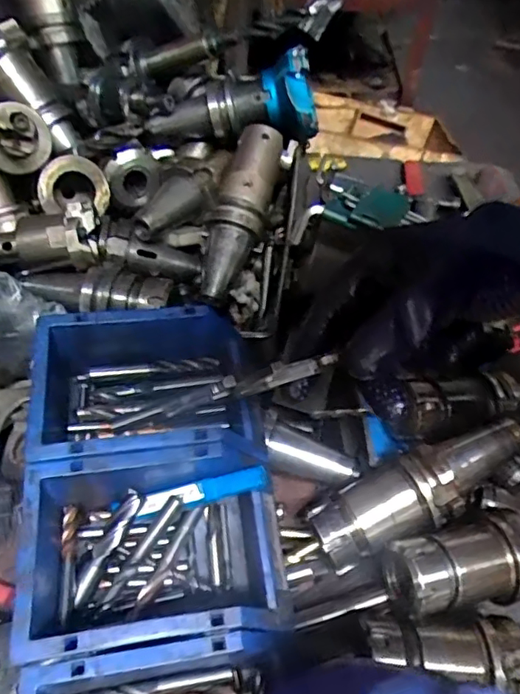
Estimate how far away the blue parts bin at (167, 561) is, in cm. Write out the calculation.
Opposite edges: (18, 547), (280, 547)
Real size: about 16.1 cm
Size in the image = 280 - 18 = 262 px
Focal length: about 570 px
Depth = focal length * real size / size in the image = 570 * 16.1 / 262 = 35.0 cm
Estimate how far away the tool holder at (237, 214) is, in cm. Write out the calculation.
Opposite edges: (265, 125), (214, 304)
Real size: about 17.3 cm
Size in the image = sqrt((265 - 214)^2 + (304 - 125)^2) = 186 px
Depth = focal length * real size / size in the image = 570 * 17.3 / 186 = 53.0 cm
